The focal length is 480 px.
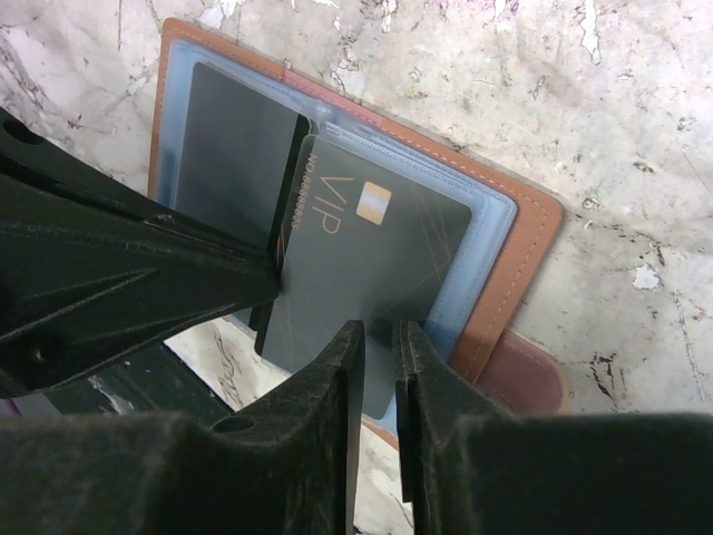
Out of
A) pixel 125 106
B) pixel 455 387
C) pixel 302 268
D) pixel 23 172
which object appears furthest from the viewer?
pixel 125 106

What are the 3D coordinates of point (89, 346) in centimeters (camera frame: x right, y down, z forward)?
(-8.3, 2.5, 16.0)

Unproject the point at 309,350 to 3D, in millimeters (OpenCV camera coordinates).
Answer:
(-17, 30, 177)

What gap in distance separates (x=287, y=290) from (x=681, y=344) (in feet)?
0.40

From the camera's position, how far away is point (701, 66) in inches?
3.81

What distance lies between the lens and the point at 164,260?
14.6 centimetres

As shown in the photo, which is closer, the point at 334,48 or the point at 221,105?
the point at 334,48

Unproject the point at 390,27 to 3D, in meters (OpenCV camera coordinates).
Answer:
(0.010, -0.069, 0.138)

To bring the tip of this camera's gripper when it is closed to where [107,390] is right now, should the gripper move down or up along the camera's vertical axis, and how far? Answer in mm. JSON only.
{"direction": "down", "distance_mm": 53}

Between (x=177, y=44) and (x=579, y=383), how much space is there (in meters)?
0.18

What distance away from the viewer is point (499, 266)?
0.435 feet

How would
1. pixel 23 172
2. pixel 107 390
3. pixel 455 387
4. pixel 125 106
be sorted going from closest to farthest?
pixel 455 387 < pixel 23 172 < pixel 125 106 < pixel 107 390

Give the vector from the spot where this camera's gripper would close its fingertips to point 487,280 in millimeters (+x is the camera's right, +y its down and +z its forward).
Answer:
(29, -16, -14)

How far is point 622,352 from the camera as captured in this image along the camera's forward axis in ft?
0.40

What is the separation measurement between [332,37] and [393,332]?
0.09 meters

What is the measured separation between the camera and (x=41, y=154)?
14.2 cm

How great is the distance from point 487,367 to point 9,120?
0.503 ft

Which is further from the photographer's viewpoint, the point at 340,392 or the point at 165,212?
the point at 165,212

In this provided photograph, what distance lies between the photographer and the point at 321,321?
0.17m

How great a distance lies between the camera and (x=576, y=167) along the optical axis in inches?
4.60

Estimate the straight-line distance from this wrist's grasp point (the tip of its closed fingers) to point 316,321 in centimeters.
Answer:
3.0

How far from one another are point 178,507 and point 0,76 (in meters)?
0.33

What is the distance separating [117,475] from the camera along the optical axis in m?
0.03

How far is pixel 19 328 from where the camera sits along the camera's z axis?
143mm

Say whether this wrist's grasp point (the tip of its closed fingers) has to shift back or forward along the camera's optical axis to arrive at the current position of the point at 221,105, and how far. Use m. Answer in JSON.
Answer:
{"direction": "forward", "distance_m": 0.026}

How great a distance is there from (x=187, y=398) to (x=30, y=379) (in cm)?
10.7

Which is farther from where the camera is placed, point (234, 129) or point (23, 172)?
point (234, 129)
